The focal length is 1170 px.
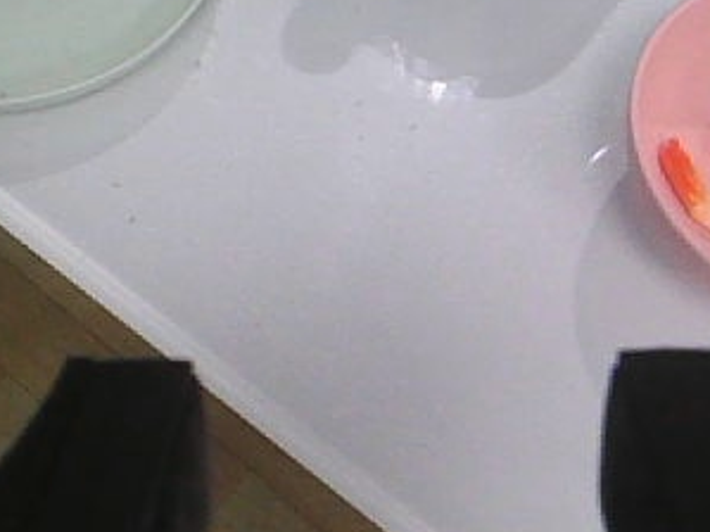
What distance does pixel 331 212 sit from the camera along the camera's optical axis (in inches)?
17.05

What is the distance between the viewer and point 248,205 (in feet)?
1.417

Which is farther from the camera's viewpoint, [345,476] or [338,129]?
[338,129]

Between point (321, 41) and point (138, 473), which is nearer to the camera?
point (138, 473)

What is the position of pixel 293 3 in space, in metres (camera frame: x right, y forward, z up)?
(-0.025, 0.463, 0.105)

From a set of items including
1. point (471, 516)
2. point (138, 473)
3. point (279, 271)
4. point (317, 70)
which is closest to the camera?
point (138, 473)

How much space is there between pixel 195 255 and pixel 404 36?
0.402ft

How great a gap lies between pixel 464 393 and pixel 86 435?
0.314m

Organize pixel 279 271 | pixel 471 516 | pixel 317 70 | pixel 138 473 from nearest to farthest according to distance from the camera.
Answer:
pixel 138 473 < pixel 471 516 < pixel 279 271 < pixel 317 70

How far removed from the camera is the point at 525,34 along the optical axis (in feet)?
1.525

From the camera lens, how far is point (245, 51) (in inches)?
17.89

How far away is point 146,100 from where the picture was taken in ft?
1.455

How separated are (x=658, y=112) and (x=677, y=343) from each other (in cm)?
8.3

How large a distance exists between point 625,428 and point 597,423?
12.38 inches

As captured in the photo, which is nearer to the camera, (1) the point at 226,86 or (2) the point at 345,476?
(2) the point at 345,476

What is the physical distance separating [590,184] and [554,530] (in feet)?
0.422

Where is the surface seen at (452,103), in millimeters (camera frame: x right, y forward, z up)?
(38, 452, 63)

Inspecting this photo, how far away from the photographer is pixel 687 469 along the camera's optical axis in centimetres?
9.5

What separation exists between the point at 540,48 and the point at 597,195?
0.066 metres

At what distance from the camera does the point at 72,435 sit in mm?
106

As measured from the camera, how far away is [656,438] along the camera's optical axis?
0.322 feet

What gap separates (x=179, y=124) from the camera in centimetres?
44.1

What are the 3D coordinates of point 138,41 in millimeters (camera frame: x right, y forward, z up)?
(-83, 445, 86)
